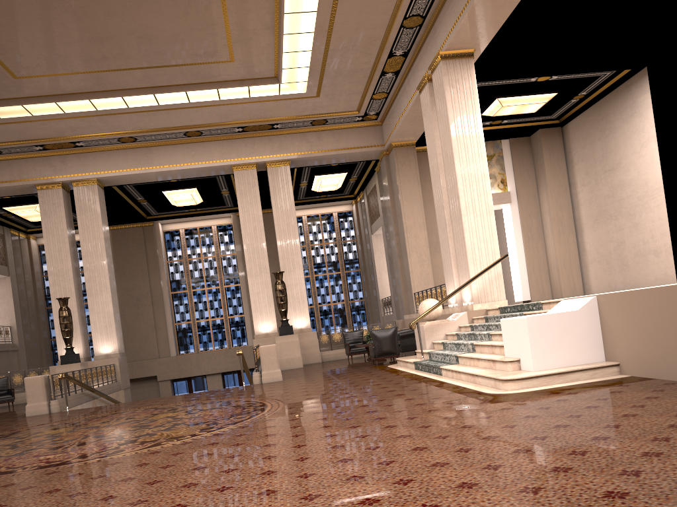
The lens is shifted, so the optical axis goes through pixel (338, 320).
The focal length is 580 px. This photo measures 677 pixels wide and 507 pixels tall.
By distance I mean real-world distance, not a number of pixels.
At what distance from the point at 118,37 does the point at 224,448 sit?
10075 mm

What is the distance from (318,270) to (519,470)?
22.4 metres

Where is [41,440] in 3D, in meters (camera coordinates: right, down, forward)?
(-4.01, 1.63, 7.88)

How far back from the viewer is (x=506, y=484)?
3218 millimetres

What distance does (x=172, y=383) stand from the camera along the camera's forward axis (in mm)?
24292

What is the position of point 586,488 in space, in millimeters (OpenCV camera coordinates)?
(1273, 862, 2987)

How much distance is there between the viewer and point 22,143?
1627cm

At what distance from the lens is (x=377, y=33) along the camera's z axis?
1287cm

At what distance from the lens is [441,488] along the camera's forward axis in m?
3.32

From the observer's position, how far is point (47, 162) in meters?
17.1

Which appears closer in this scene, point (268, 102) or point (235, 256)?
point (268, 102)

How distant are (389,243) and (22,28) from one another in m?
12.2

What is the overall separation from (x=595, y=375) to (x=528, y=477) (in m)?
4.00

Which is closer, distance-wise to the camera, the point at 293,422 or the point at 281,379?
the point at 293,422

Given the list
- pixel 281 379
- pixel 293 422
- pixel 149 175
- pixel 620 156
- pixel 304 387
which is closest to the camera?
pixel 293 422

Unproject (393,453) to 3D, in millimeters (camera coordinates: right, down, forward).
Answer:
(410, 994, 4325)

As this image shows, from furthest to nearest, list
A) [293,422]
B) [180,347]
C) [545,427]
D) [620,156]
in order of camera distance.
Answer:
[180,347] → [620,156] → [293,422] → [545,427]

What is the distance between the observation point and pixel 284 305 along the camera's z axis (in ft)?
54.4

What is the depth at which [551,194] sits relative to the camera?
18.3 m

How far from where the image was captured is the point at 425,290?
17.7 m

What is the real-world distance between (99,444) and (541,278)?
15.6 m

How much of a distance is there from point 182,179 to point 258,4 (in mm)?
8815
